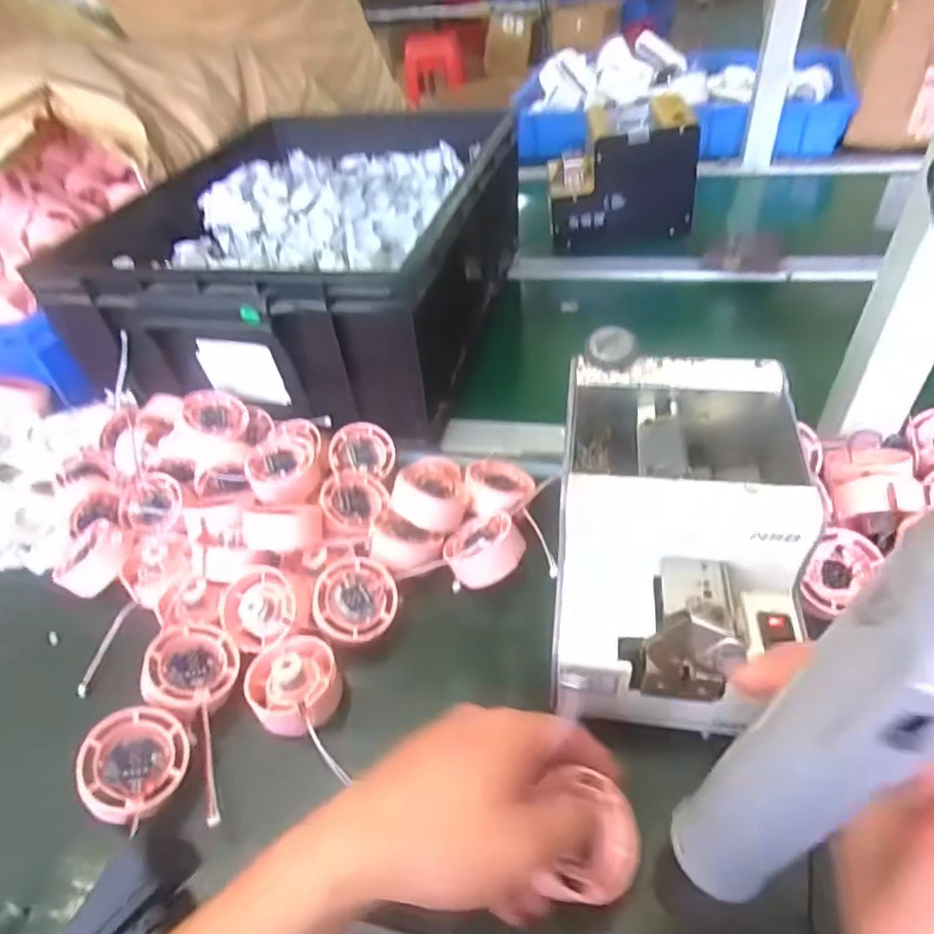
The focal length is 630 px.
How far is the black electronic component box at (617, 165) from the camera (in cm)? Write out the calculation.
Opposite edges: (624, 105), (624, 251)
Real size ≈ 19.3 cm
Size in pixels = 251 − 105 = 146 px
Distance from the camera = focal length × real size ÷ size in pixels = 630 × 19.3 ÷ 146 = 83.3 cm
